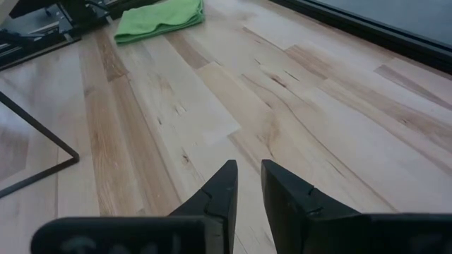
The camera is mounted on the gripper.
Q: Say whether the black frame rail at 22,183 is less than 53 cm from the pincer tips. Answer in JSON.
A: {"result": true}
